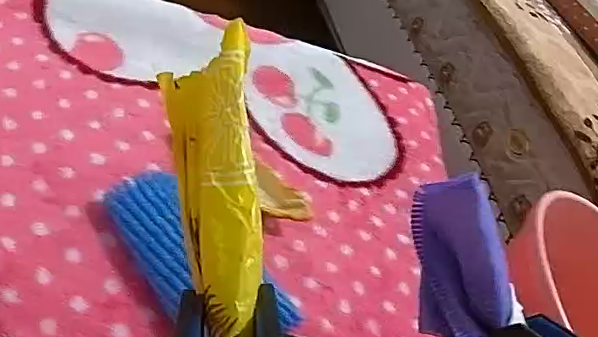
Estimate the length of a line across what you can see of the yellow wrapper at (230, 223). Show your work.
Physical size ~ 1.8 cm
Endpoints: (184, 227), (260, 222)
Size in the image = sqrt((260 - 184)**2 + (227 - 222)**2) = 76 px
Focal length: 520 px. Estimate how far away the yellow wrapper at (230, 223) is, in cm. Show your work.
Distance = focal length * physical size / size in the image = 520 * 1.8 / 76 = 12.3 cm
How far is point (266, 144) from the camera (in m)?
0.29
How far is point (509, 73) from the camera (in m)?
0.72
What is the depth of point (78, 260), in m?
0.20
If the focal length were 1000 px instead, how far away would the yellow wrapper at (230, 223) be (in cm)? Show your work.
Distance = focal length * physical size / size in the image = 1000 * 1.8 / 76 = 23.7 cm
